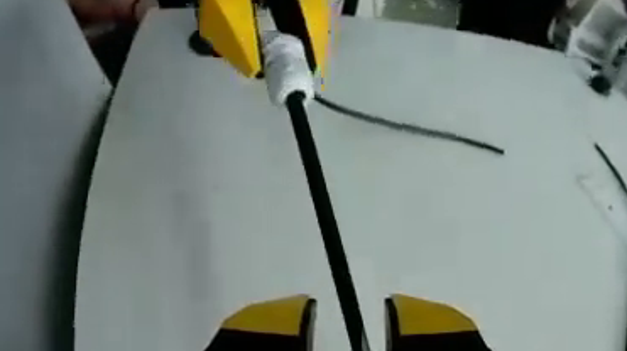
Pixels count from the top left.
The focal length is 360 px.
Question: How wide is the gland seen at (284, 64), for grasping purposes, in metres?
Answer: ~0.018 m

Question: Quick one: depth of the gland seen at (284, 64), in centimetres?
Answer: ~14.3 cm

